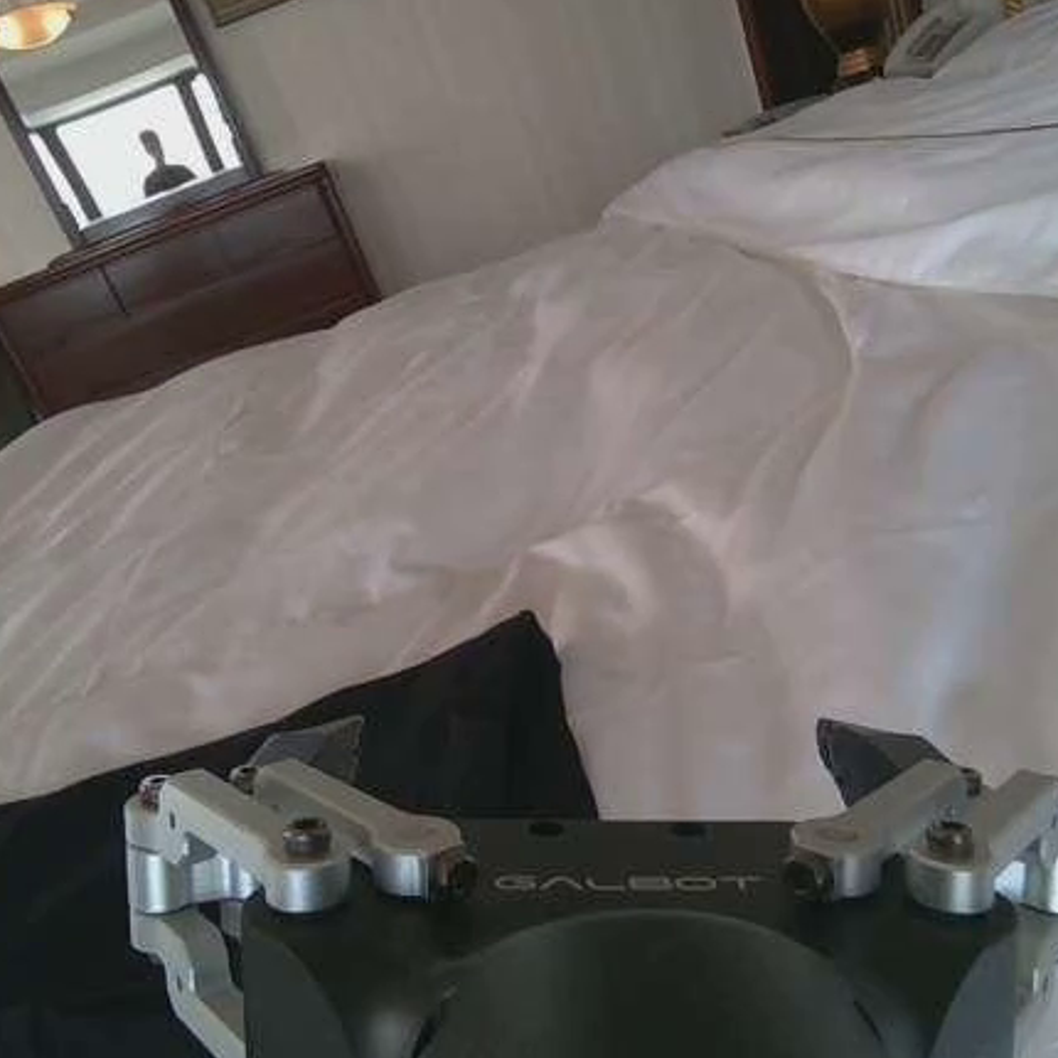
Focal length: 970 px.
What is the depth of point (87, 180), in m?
3.219
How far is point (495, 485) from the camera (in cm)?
69.2
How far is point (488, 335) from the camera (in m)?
1.107
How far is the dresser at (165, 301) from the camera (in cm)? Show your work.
Real size ≈ 112.5 cm
Edges: (11, 361), (351, 231)
Apparent size = sqrt((351 - 11)^2 + (361 - 231)^2) = 364 px
Depth = focal length * real size / apparent size = 970 * 112.5 / 364 = 299.8 cm
